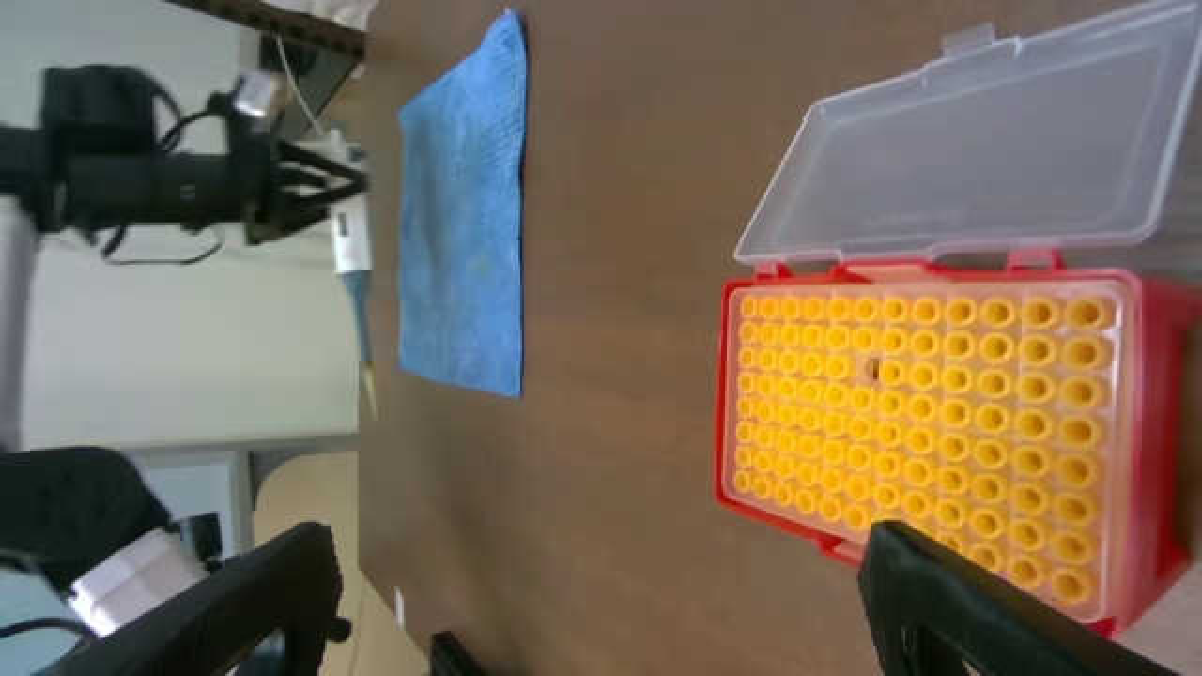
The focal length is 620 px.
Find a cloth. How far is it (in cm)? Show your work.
Location: (470, 207)
Opposite edges: (458, 386), (464, 58)
Size in the image = √((464 − 458)² + (386 − 58)²) = 328 px
Actual size ≈ 30.6 cm
Distance from the camera = focal length × actual size ÷ size in the image = 620 × 30.6 ÷ 328 = 57.8 cm
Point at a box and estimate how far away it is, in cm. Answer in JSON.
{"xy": [940, 442], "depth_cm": 16.5}
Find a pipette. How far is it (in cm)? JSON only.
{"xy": [350, 254], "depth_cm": 55.6}
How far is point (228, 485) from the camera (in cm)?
153.5
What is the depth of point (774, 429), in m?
0.212
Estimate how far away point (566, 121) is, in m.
0.431
